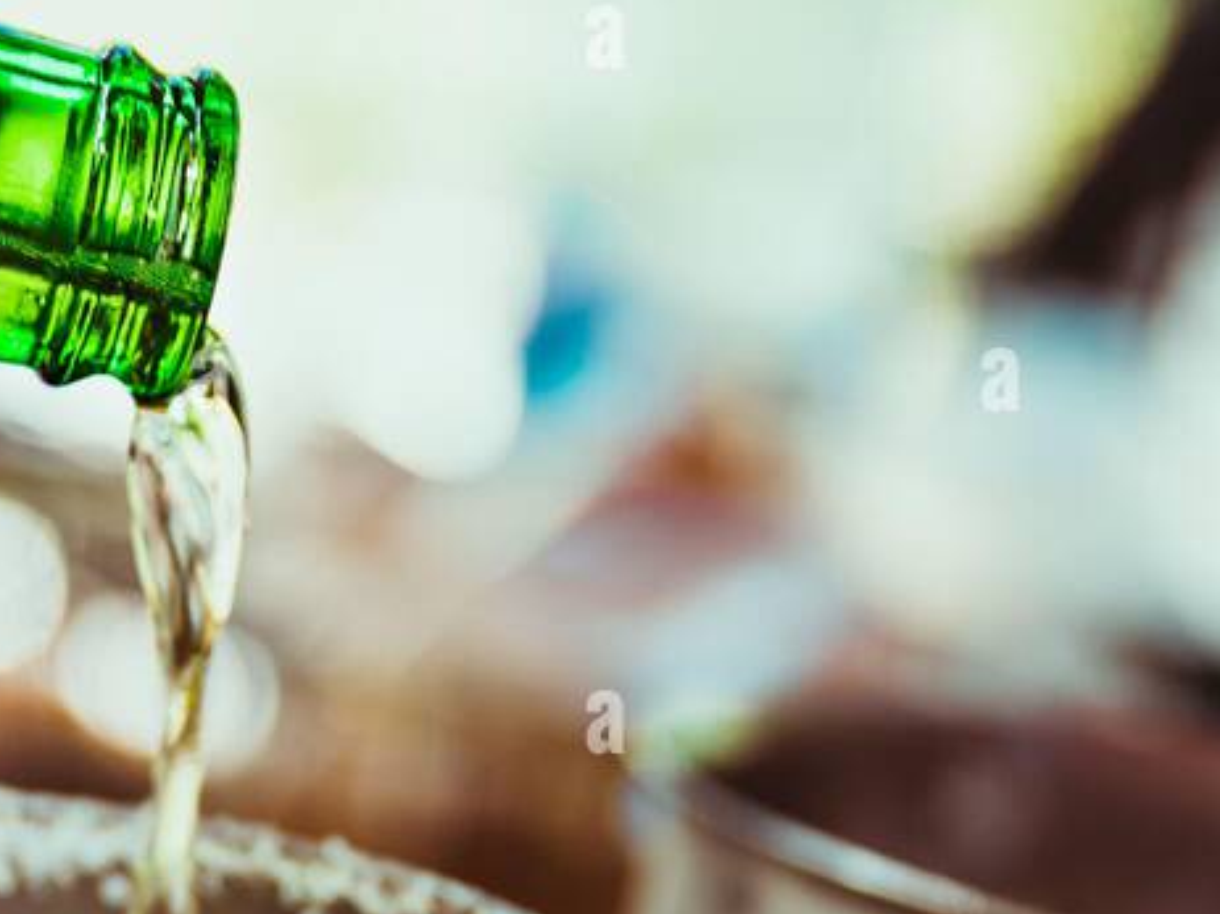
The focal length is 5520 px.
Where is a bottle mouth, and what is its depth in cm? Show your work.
Location: (146, 230)
Edge pixels: (125, 385), (177, 75)
Apparent span = √((177 - 125)² + (385 - 75)²) = 314 px
Real span ≈ 2.6 cm
Depth = focal length · real span / apparent span = 5520 · 2.6 / 314 = 45.7 cm
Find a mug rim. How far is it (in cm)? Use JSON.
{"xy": [225, 860], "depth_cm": 49.7}
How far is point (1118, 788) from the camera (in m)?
0.617
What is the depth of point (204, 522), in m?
0.463
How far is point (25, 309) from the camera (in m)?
0.463
